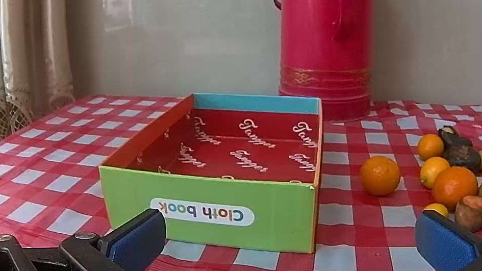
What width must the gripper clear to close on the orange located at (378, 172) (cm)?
My estimate is 3.6 centimeters.
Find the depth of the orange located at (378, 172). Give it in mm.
Approximately 334 millimeters.
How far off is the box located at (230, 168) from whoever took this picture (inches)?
It's 15.5 inches away.
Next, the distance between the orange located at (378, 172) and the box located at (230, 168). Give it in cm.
Roughly 15.3 centimeters.
